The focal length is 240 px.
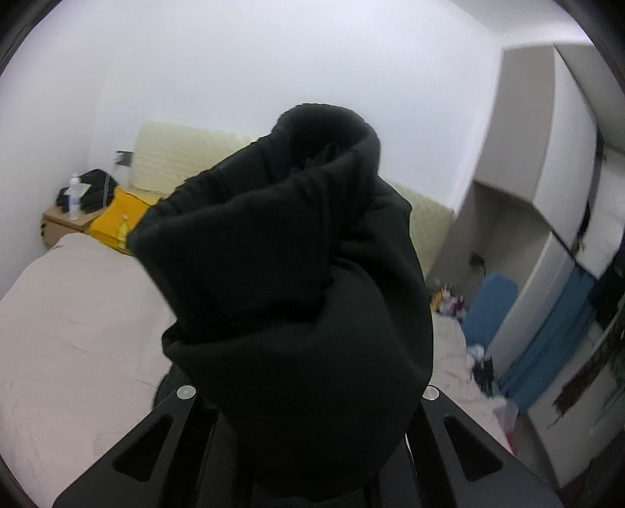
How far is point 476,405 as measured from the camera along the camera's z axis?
608 mm

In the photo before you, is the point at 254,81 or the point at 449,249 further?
the point at 449,249

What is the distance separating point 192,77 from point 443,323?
1.738 metres

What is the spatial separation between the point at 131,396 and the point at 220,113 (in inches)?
46.41

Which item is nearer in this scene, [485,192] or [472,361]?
[472,361]

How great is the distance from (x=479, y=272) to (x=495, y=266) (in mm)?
138

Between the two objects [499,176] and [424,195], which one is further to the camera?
[424,195]

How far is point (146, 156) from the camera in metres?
0.924

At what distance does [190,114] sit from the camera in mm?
935

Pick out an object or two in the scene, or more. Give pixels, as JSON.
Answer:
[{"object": "wooden nightstand", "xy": [58, 226]}, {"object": "white bottle", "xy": [74, 197]}]

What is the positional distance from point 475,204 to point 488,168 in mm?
259

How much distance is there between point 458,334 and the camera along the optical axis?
0.979 metres

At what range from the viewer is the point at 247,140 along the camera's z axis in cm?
98.0

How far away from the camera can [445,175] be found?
1144mm

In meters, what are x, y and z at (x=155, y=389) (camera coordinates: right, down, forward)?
(-0.341, 0.284, 0.403)

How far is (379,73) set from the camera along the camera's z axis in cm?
89.6

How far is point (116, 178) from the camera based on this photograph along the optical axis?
3.419ft

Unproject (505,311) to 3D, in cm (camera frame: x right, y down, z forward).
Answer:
(108.2, 26.9, 96.2)
